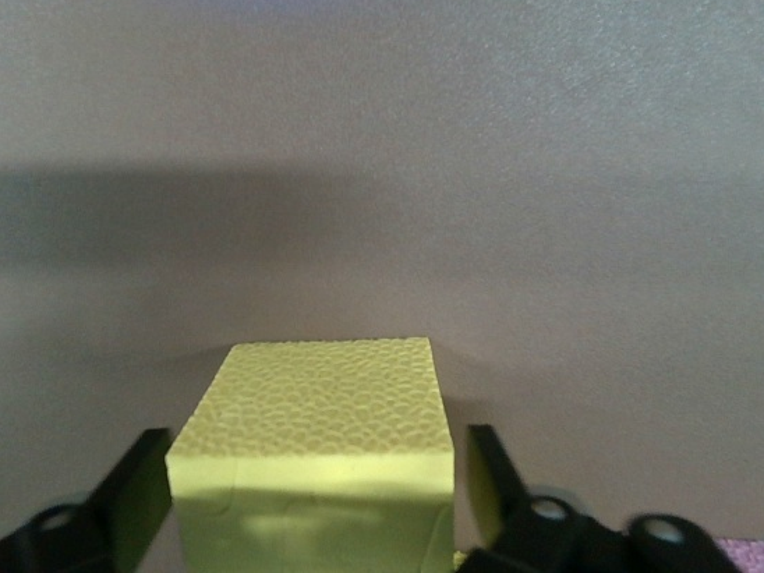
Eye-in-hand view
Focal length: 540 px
Question: Work out how far the gripper fingertips are from the yellow block. Tell me briefly.
Answer: Around 5.6 cm, I'd say.

